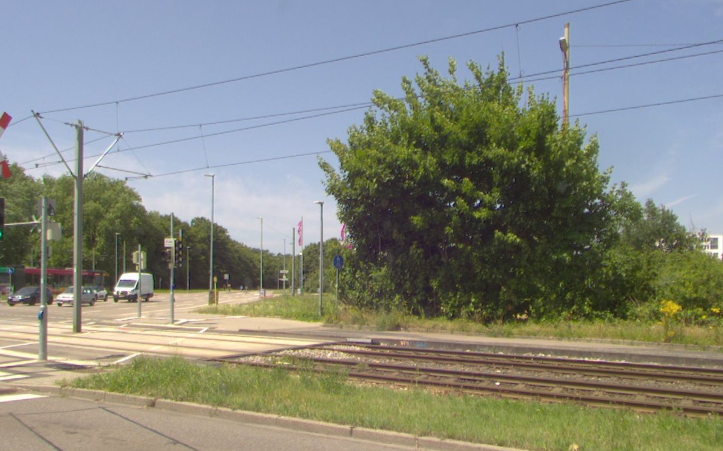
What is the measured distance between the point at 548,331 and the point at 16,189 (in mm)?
76384

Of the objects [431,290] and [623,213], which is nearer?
[623,213]

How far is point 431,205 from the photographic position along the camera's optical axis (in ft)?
85.4

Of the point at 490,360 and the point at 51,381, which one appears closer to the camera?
the point at 51,381

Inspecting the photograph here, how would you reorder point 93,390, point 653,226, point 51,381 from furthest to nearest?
point 653,226, point 51,381, point 93,390

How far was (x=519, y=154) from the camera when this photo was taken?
834 inches

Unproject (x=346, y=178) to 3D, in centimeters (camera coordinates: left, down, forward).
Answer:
(72, -210, 2856)

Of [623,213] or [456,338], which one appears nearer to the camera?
[456,338]

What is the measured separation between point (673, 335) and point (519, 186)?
7.07m

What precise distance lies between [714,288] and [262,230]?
165ft

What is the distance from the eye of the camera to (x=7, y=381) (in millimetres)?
9507

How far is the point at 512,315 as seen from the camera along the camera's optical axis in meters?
24.1

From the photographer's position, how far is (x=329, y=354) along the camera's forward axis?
593 inches

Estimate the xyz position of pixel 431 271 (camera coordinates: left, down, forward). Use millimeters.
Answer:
(-2928, 1866, 25239)

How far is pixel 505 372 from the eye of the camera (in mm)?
12600

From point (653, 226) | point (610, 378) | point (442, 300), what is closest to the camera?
point (610, 378)

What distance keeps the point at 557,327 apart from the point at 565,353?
264 inches

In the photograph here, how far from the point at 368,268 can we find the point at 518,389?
16.2 metres

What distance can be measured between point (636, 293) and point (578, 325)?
97.9 inches

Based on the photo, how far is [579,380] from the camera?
11.8m

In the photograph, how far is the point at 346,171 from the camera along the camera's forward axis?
2799cm

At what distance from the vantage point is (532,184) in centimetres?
2202

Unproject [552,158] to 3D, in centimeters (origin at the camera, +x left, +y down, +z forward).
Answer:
(-644, -215, 2082)
